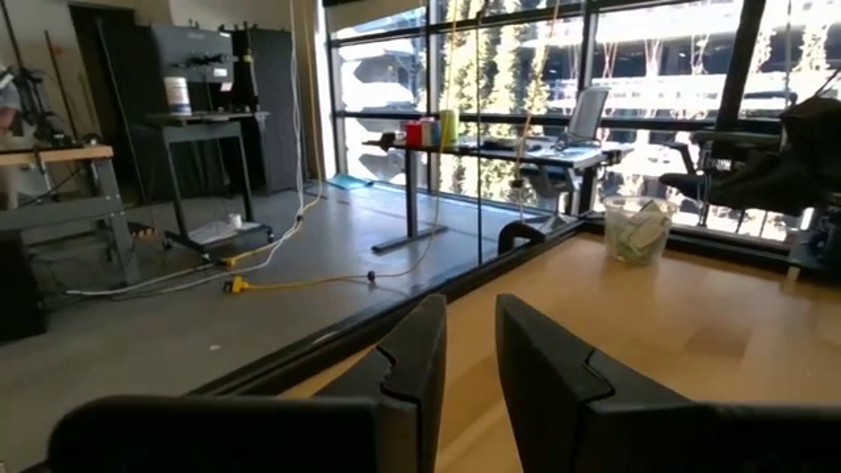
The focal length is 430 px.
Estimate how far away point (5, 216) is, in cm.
214.8
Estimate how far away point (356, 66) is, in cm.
441.9
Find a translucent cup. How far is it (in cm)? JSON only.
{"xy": [637, 216], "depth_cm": 62.0}
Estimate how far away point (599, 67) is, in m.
2.863
